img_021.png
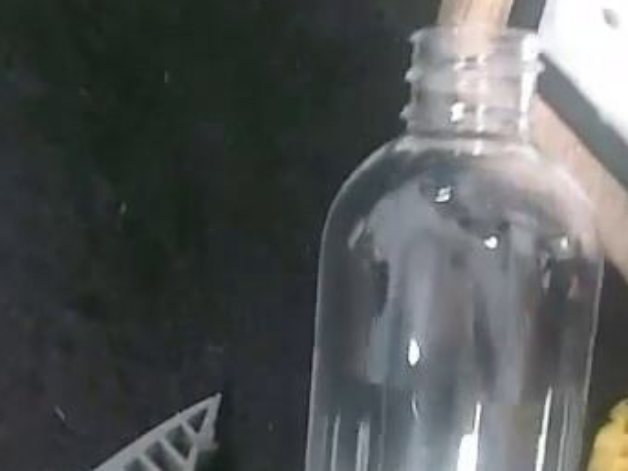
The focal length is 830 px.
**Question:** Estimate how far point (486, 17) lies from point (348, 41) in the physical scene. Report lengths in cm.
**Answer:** 2.5 cm

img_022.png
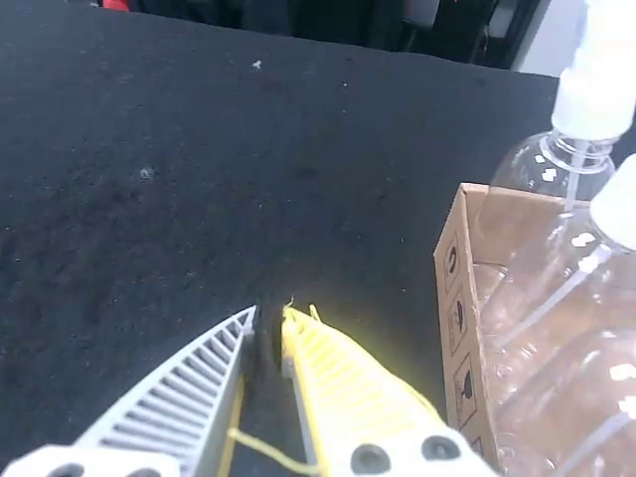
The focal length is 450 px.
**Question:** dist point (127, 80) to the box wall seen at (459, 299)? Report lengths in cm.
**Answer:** 29.8 cm

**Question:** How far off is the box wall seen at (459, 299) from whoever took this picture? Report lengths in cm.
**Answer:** 19.1 cm

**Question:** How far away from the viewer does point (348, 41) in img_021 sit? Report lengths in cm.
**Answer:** 15.3 cm

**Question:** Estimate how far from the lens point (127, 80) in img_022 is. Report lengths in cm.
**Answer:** 35.2 cm

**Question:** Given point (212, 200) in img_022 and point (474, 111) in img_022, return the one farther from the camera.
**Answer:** Point (474, 111) in img_022

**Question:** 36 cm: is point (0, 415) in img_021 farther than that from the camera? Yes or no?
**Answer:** No

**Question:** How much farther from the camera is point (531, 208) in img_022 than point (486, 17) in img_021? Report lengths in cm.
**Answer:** 2.4 cm

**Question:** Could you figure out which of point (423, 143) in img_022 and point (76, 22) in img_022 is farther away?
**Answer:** Point (76, 22) in img_022

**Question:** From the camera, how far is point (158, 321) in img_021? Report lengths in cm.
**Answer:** 15.6 cm

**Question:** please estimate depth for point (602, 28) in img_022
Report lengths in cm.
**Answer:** 12.6 cm

